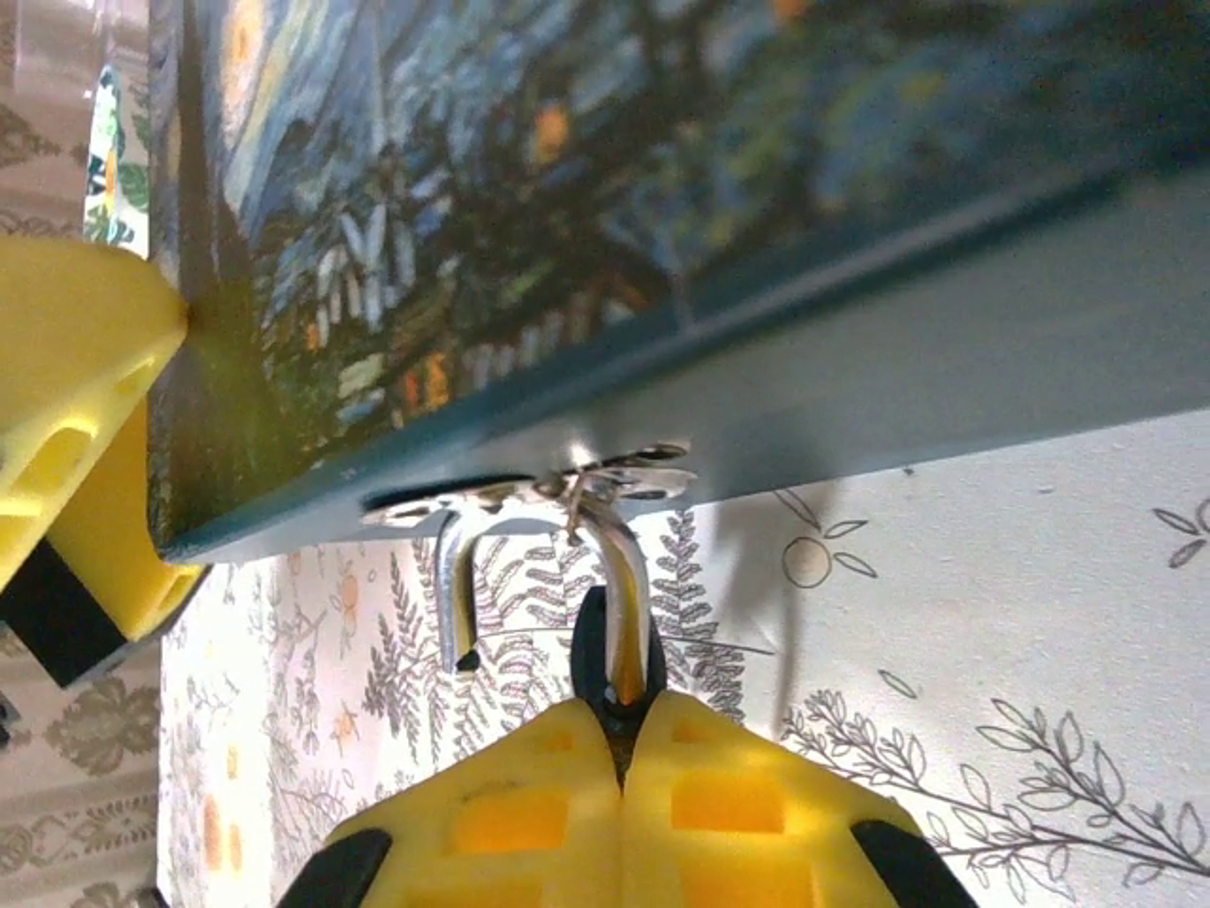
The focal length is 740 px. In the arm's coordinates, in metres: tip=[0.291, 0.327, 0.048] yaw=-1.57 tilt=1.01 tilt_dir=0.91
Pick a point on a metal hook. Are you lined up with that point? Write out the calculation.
Metal hook: pixel (615, 653)
Where the gripper would land if lowered straight down: (787, 695)
Error right in the image ~ 0.001 m
Error up in the image ~ 0.011 m
Image right, in the arm's axes = (cos(yaw), sin(yaw)) = (cos(-1.57), sin(-1.57)) = (0.001, -1.000)
Image up, in the arm's axes = (-sin(yaw), cos(yaw)) = (1.000, 0.001)
Move = error right * image right + error up * image up = 0.001 * (0.001, -1.000) + 0.011 * (1.000, 0.001) = (0.011, -0.001) m
Goal = tip + move = (0.291, 0.327) + (0.011, -0.001) = (0.302, 0.326) m
Length of the move = sqrt(0.011**2 + (-0.001)**2) = 0.011 m
Lined up (within 0.02 m)? 0.011 < 0.02, so yes
